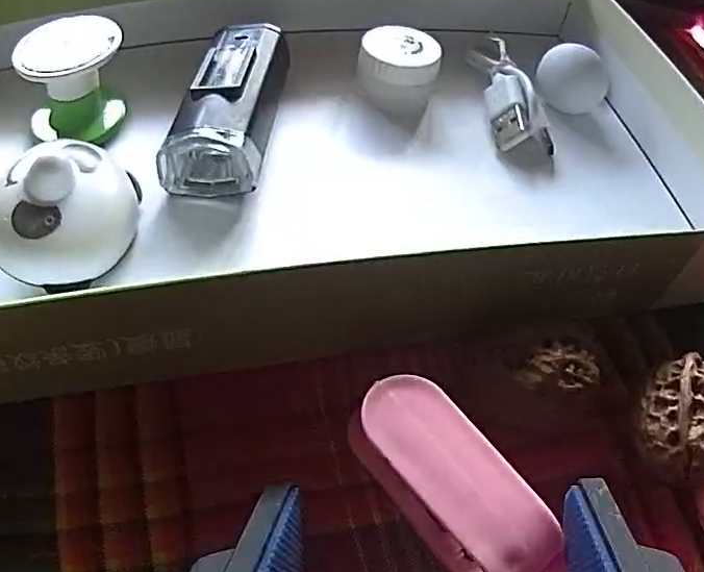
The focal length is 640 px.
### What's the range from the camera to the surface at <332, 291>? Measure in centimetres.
12.7

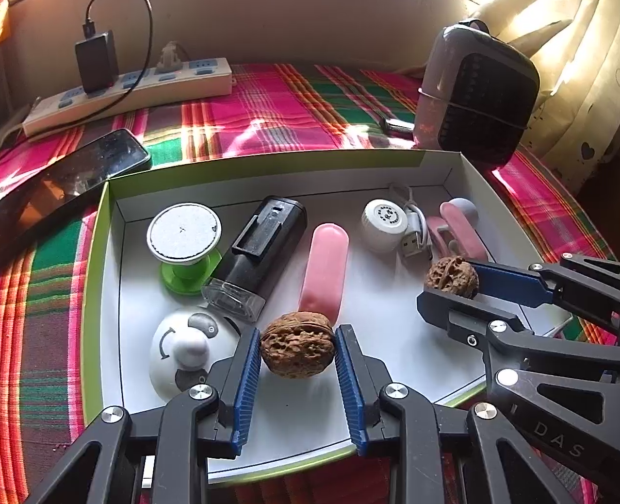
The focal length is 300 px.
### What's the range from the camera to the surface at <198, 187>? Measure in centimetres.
15.7

